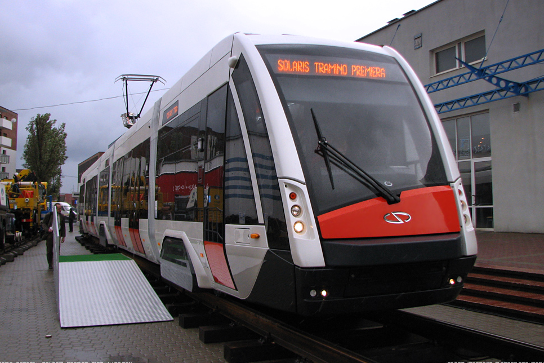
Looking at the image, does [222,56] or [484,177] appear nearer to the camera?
[222,56]

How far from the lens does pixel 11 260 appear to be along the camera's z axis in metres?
14.2

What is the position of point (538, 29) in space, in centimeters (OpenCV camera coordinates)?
(734, -419, 1316)

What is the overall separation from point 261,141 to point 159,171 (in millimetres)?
3536

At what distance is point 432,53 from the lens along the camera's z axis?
54.4ft

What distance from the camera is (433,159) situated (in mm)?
4392

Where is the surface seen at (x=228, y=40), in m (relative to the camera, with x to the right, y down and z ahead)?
(-0.45, -1.46, 4.97)

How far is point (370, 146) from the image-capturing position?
4248 mm

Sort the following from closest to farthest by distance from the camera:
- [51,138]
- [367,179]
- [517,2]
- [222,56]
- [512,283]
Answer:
[367,179] → [222,56] → [512,283] → [517,2] → [51,138]

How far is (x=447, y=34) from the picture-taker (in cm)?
1586

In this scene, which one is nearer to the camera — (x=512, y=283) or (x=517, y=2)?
(x=512, y=283)

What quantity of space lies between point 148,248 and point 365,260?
5147mm

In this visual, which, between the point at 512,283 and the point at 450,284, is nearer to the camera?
the point at 450,284

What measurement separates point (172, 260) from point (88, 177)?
1515 centimetres

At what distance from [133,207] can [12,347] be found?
416 cm

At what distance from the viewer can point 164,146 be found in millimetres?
7118

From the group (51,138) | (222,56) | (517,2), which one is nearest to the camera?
(222,56)

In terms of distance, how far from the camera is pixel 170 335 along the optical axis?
219 inches

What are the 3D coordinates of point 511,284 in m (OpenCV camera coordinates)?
(3.55, 1.52, 7.09)

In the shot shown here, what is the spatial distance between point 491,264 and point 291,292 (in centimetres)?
590

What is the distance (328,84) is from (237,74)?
2.91 ft

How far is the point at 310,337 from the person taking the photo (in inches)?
155

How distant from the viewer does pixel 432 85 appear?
15.3 metres
